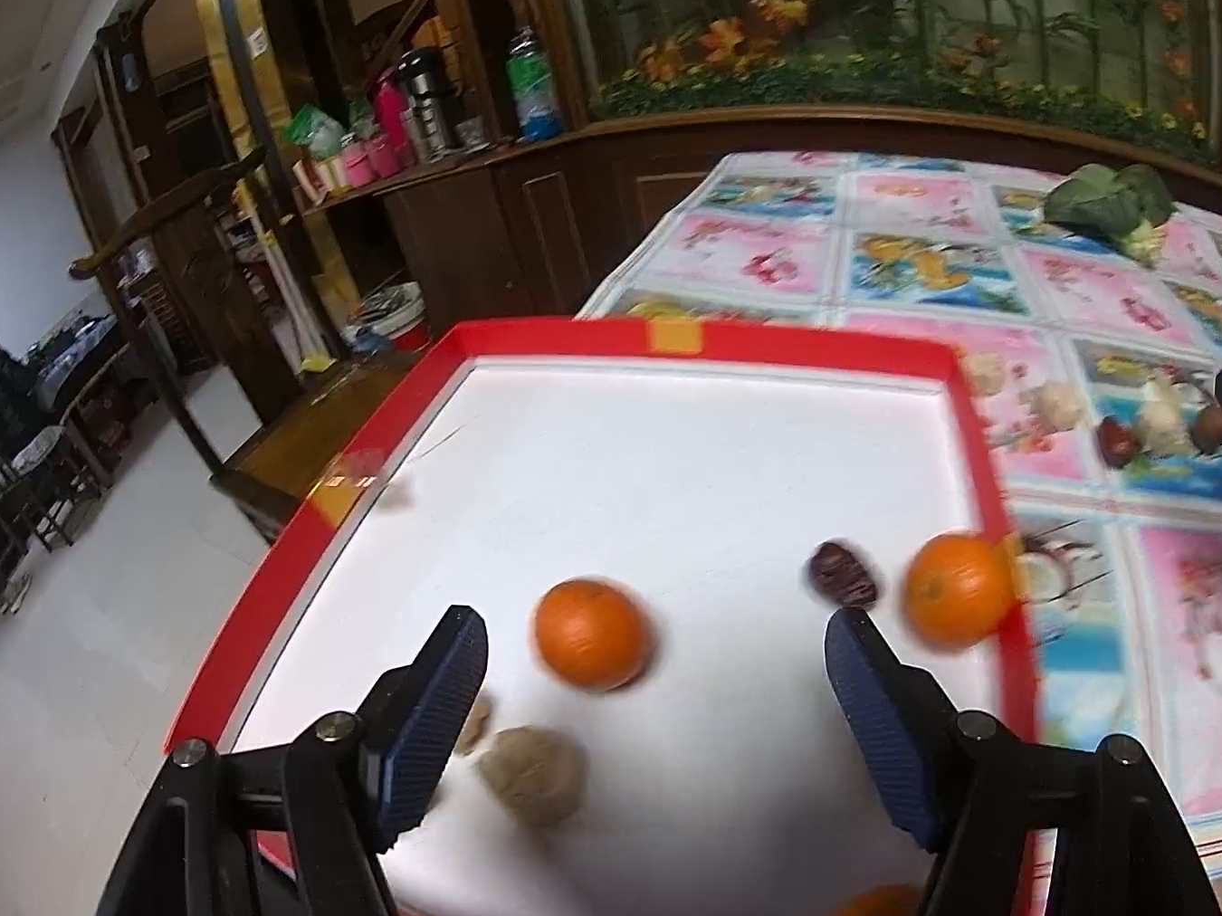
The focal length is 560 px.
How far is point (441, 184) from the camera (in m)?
1.277
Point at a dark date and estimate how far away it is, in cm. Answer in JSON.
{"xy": [843, 576], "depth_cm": 16.2}
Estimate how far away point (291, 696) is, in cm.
16.2
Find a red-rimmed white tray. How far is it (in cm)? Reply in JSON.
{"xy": [807, 345], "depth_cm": 25.0}
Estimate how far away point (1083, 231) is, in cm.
38.4
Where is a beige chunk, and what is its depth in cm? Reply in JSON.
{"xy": [537, 775], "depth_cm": 12.8}
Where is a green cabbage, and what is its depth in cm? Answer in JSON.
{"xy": [1106, 205], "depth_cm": 33.6}
